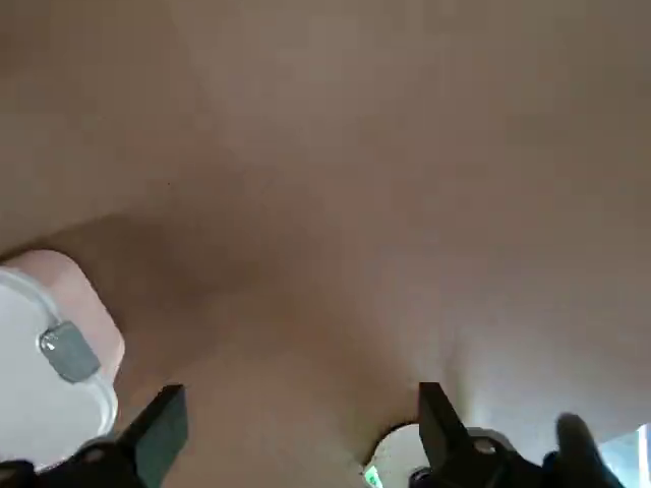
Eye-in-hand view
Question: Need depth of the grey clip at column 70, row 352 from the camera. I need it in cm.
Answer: 42.3 centimetres

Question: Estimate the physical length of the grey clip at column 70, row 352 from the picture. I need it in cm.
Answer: 7.0 centimetres

